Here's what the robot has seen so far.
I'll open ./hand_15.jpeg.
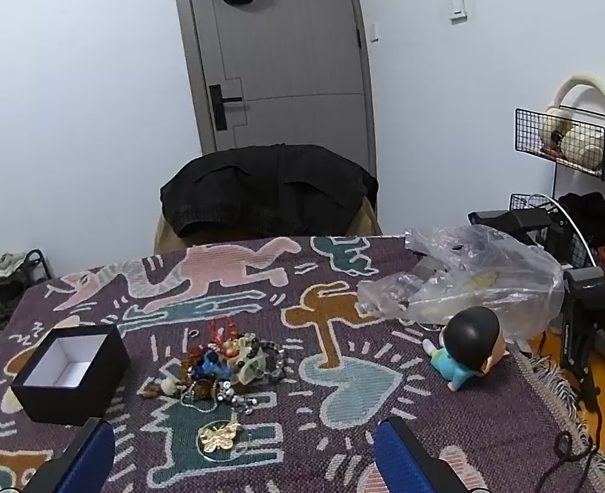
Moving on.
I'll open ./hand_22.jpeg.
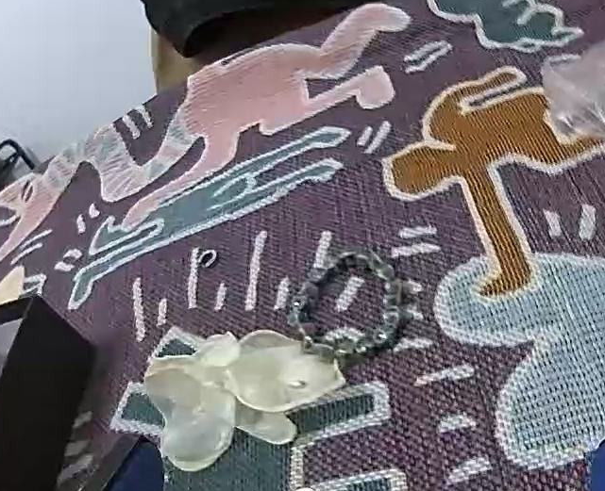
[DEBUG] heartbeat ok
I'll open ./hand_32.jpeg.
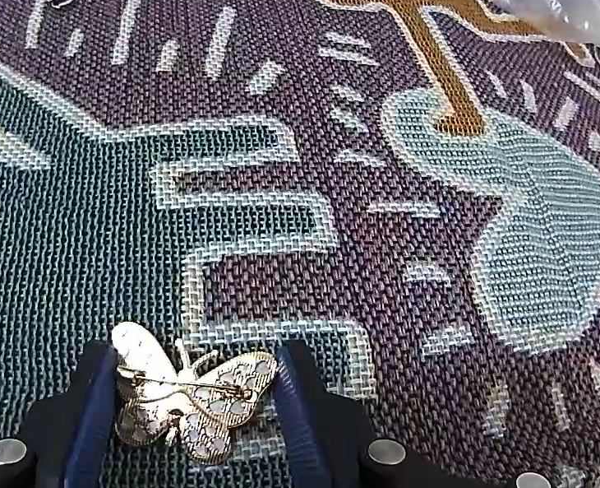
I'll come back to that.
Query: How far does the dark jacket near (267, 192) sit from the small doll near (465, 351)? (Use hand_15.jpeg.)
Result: 2.0 ft.
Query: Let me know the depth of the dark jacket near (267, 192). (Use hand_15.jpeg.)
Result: 2.8 ft.
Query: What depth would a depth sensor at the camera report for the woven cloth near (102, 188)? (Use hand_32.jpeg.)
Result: 0.5 ft.
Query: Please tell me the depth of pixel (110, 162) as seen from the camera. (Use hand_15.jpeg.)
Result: 5.5 ft.
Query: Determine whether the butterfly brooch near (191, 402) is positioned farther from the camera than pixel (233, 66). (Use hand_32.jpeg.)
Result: No.
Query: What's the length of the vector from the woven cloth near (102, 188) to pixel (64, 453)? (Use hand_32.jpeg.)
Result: 0.3 ft.
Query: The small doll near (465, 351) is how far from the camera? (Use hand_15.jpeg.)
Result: 1.1 ft.
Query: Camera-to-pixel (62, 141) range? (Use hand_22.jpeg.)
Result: 6.2 ft.
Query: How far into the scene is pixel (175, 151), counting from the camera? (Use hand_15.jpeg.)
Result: 5.7 ft.
